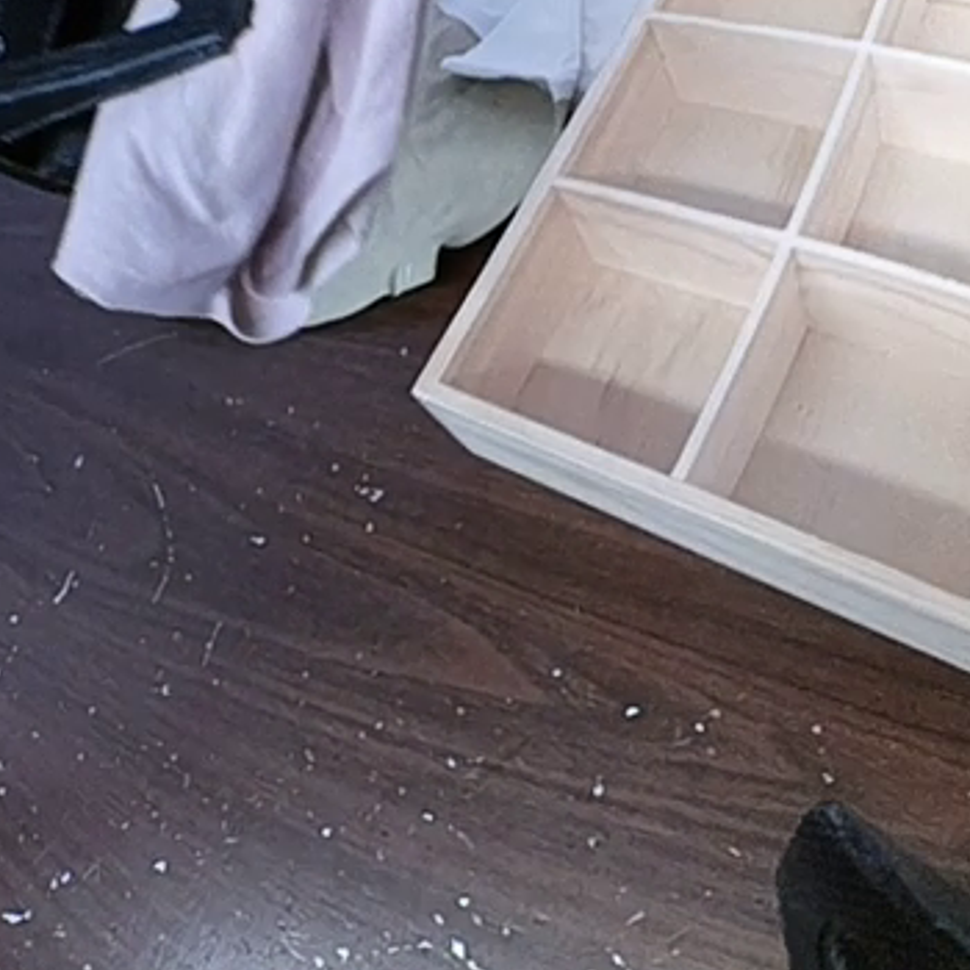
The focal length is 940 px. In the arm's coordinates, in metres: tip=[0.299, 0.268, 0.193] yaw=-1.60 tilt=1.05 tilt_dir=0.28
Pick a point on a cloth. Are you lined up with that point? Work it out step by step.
Cloth: pixel (228, 184)
Spot straight below the gripper: (688, 877)
Offset right in the picture ~ -0.043 m
Offset up in the picture ~ 0.136 m
Picture right, in the arm's axes = (cos(yaw), sin(yaw)) = (cos(-1.60), sin(-1.60)) = (-0.029, -1.000)
Picture up, in the arm's axes = (-sin(yaw), cos(yaw)) = (1.000, -0.029)
Move = offset right * picture right + offset up * picture up = -0.043 * (-0.029, -1.000) + 0.136 * (1.000, -0.029) = (0.137, 0.039) m
Target = tip + move = (0.299, 0.268) + (0.137, 0.039) = (0.436, 0.307) m
Length of the move = sqrt(0.137**2 + 0.039**2) = 0.142 m
Lined up (within 0.02 m)? 0.142 >= 0.02, so no
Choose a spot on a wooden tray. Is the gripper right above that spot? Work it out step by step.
Wooden tray: pixel (857, 303)
Spot straight below the gripper: (688, 877)
Offset right in the picture ~ 0.082 m
Offset up in the picture ~ 0.150 m
Picture right, in the arm's axes = (cos(yaw), sin(yaw)) = (cos(-1.60), sin(-1.60)) = (-0.029, -1.000)
Picture up, in the arm's axes = (-sin(yaw), cos(yaw)) = (1.000, -0.029)
Move = offset right * picture right + offset up * picture up = 0.082 * (-0.029, -1.000) + 0.150 * (1.000, -0.029) = (0.148, -0.086) m
Target = tip + move = (0.299, 0.268) + (0.148, -0.086) = (0.447, 0.182) m
Length of the move = sqrt(0.148**2 + (-0.086)**2) = 0.171 m
Lined up (within 0.02 m)? 0.171 >= 0.02, so no
